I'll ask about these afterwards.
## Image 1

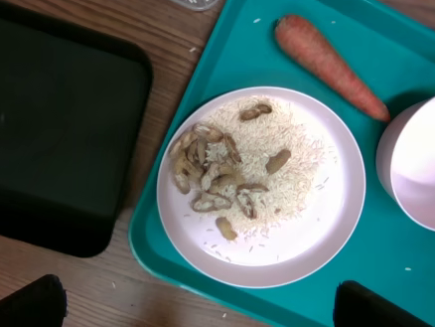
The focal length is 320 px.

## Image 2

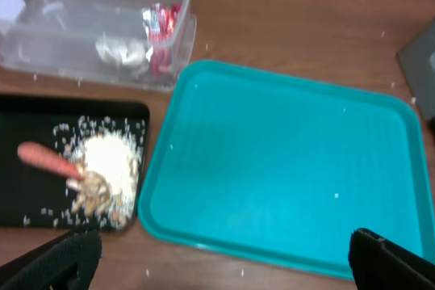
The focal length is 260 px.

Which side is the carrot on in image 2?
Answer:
Left
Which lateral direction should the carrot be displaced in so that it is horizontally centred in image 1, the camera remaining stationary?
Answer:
Left
